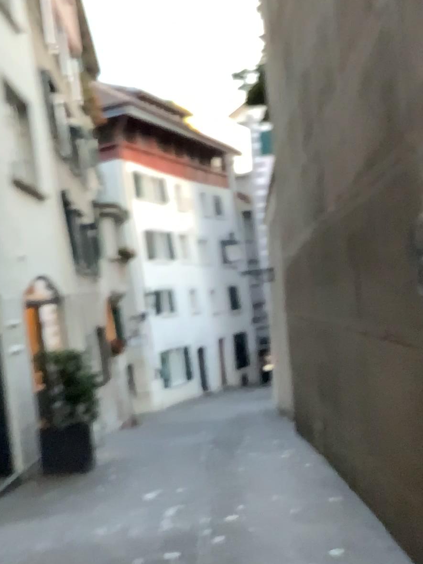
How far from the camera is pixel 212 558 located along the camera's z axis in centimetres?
464

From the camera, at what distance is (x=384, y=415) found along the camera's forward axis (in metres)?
4.39

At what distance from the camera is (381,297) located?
4.29 metres

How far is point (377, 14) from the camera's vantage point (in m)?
3.88

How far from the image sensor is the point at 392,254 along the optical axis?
156 inches

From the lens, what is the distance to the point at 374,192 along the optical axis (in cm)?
426

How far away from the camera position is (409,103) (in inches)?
133
